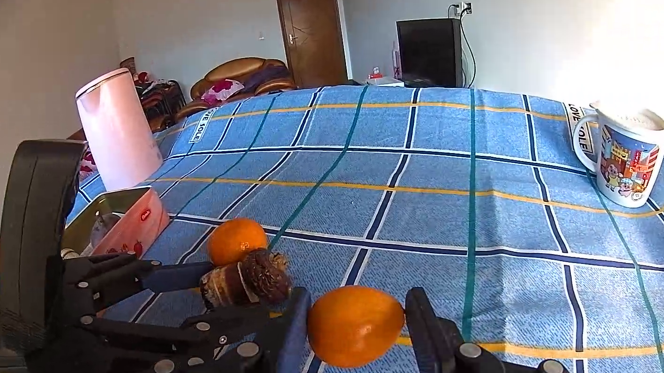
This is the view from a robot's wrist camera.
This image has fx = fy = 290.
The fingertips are 41 millimeters off the table.
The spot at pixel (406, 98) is 47 millimeters above the table.
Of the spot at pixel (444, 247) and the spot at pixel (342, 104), the spot at pixel (342, 104) is higher.
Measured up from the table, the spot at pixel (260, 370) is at 79 millimeters.
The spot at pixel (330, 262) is 0 millimeters above the table.
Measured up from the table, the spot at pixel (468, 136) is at 16 millimeters.
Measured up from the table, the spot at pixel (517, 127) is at 28 millimeters.
